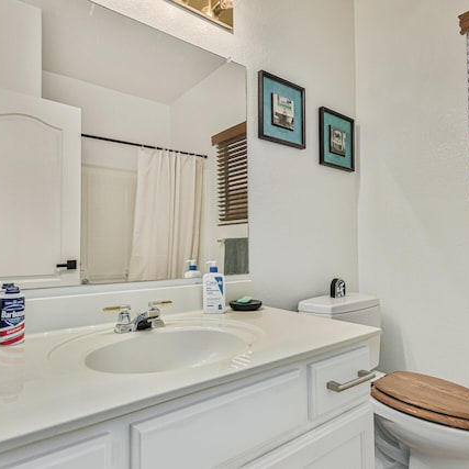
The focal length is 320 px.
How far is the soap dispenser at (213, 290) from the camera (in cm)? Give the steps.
Opposite edges: (213, 260), (214, 313)
Physical size ≈ 18.0 cm
Apparent size = √((214 - 213)² + (313 - 260)²) = 53 px
Distance = focal length · physical size / apparent size = 320 · 18.0 / 53 = 108.7 cm
